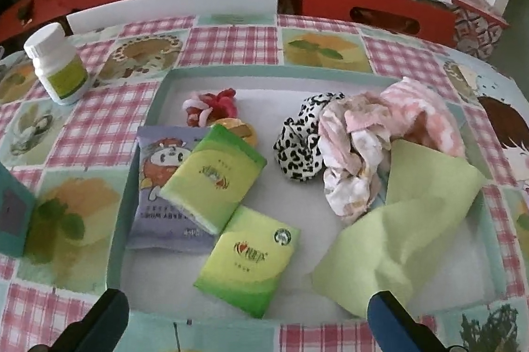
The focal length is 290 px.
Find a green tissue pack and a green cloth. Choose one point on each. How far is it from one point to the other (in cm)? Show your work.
Green tissue pack: pixel (213, 180), depth ~ 18.3 cm
Green cloth: pixel (394, 248), depth ~ 16.5 cm
Offset across the image ~ 12.4 cm
Depth offset = 18.3 - 16.5 = 1.8 cm
Distance = sqrt(offset across the image**2 + depth offset**2) = sqrt(12.4**2 + 1.8**2) = 12.5 cm
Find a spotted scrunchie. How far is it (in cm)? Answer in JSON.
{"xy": [296, 146], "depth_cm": 21.6}
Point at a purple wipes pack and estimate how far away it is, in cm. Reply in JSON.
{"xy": [158, 224], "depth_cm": 19.3}
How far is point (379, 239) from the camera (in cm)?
17.2
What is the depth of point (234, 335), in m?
0.177
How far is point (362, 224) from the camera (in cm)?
18.8
